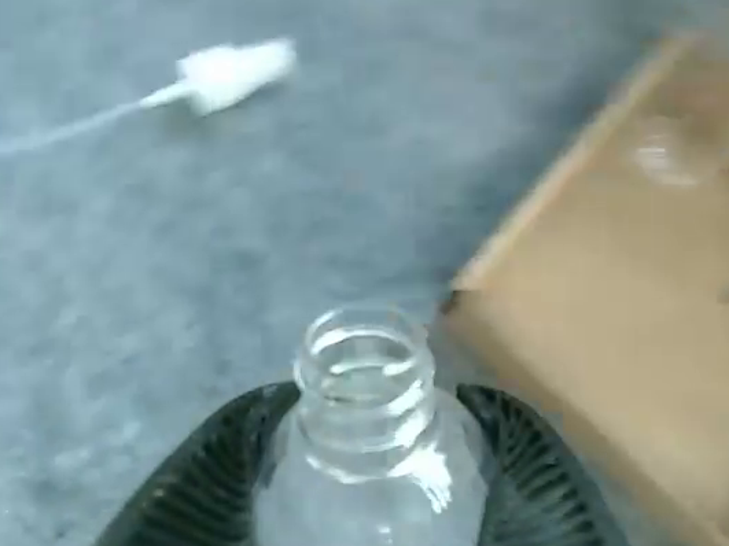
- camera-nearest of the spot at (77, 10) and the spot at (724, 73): spot at (724, 73)
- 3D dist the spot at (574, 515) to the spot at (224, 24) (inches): 9.8
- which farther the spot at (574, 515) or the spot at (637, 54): spot at (637, 54)
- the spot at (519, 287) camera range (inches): 9.5
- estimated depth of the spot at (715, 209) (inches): 10.1
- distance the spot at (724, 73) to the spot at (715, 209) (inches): 2.3
